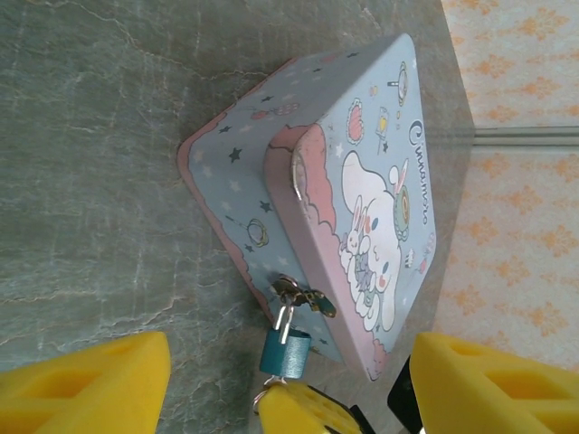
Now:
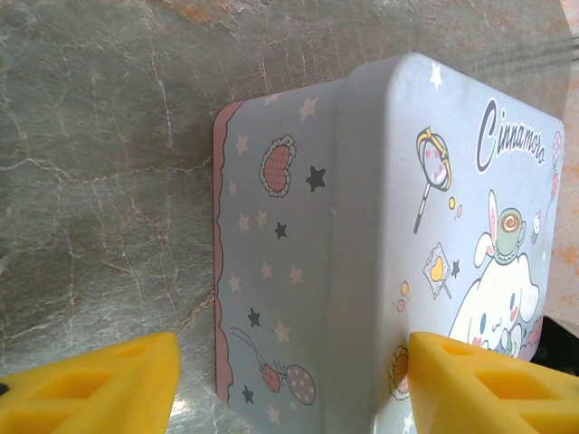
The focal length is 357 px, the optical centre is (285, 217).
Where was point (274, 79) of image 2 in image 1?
[266, 46]
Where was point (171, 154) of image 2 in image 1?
[194, 61]
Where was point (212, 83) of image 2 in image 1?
[228, 30]
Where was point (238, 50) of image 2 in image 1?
[248, 17]
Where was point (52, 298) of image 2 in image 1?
[101, 115]
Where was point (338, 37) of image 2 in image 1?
[311, 41]
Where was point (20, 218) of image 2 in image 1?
[99, 53]
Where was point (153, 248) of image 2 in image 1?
[168, 117]
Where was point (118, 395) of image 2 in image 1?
on the gripper
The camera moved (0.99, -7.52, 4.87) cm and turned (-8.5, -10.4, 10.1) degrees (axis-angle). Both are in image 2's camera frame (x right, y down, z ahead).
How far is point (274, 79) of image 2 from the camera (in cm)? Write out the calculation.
In image 1: (266, 46)
Lens distortion: small
Corrected for the turn = (266, 46) rotated by (8.5, 10.4, -10.1) degrees = (295, -23)
Parallax in y = -23 - 79 = -102 px
Pixels from centre = -23 - 217 = -240 px
Depth = (focal length × move down - pixels from centre × move ahead) / parallax = (357 × (-7.52) - (-240) × 4.87) / (-102) = (-2684.64 - (-1168.8)) / (-102) = -1515.84 / (-102) = 14.9 cm
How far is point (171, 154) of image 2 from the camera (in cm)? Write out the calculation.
In image 1: (194, 61)
Lens distortion: small
Corrected for the turn = (194, 61) rotated by (8.5, 10.4, -10.1) degrees = (225, 15)
Parallax in y = 15 - 154 = -139 px
Pixels from centre = 15 - 217 = -202 px
Depth = (focal length × move down - pixels from centre × move ahead) / parallax = (357 × (-7.52) - (-202) × 4.87) / (-139) = (-2684.64 - (-983.74)) / (-139) = -1700.9 / (-139) = 12.2 cm
